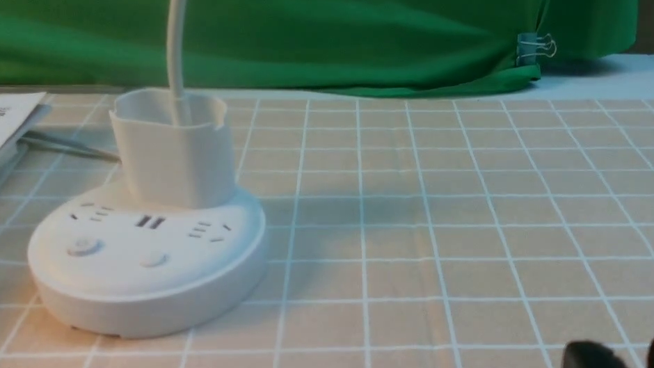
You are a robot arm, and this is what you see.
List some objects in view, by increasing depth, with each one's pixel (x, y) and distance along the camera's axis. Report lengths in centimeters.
1. white round device: [105, 261]; 34.5 cm
2. metal binder clip: [530, 46]; 63.5 cm

